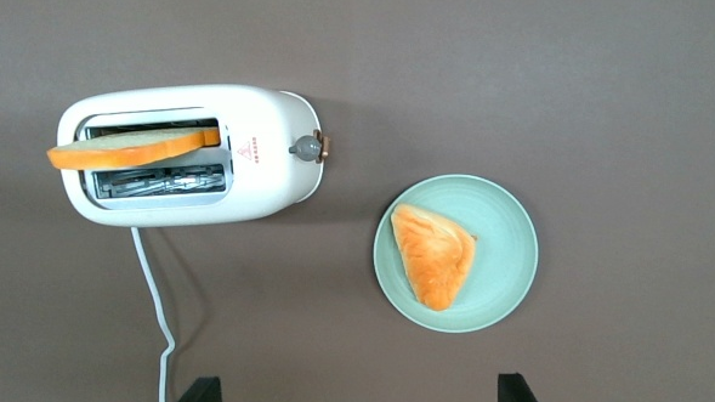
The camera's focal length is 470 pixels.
To point my fingers straight at the grey button seen at (308,146), up or down in my image?
Answer:
Up.
How far across, left or right, is the grey button seen at (308,146) from the jaws?
Answer:
About 2.8 in to the left, I think.
How far should I advance the hand so its fingertips are level with the grey button seen at (308,146)?
Answer:
Around 11.7 in forward.
